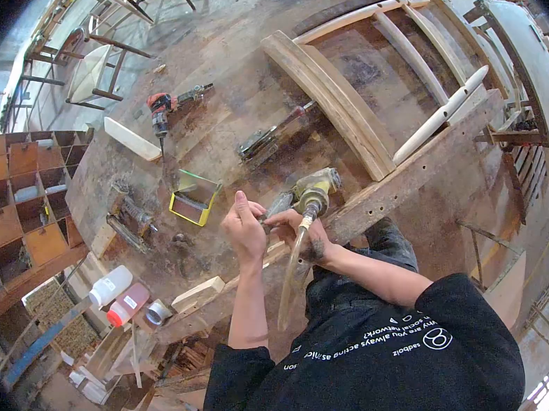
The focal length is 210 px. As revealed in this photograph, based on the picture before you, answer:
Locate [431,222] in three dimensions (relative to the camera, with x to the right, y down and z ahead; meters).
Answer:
(1.230, 0.116, 1.350)

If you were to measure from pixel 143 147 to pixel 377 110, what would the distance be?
0.70m

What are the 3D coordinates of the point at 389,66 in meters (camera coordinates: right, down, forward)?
(0.338, -0.427, 0.477)

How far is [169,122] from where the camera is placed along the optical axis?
55.4 cm

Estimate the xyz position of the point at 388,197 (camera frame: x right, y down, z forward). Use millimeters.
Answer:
(281, -23, 476)

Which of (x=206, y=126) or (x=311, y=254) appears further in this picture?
(x=206, y=126)

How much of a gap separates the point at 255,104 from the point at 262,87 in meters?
0.06

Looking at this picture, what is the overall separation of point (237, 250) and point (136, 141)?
514mm

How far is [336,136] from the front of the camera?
53.1 cm

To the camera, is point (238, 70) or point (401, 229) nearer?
point (238, 70)

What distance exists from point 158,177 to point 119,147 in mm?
226

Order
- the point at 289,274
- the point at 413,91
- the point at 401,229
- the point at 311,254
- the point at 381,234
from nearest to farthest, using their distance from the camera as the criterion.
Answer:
the point at 289,274, the point at 311,254, the point at 413,91, the point at 381,234, the point at 401,229

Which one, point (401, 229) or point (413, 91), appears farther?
point (401, 229)

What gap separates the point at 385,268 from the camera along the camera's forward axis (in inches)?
13.63

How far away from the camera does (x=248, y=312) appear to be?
0.36 metres

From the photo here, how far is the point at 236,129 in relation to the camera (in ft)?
1.79

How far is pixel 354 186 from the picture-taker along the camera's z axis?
555mm

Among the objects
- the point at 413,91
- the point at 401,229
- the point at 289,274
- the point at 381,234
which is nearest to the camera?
the point at 289,274

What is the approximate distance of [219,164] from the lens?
1.861 feet

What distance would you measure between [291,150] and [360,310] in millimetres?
413

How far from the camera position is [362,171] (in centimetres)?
54.9

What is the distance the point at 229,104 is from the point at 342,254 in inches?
18.67

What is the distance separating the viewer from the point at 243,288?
1.173 ft
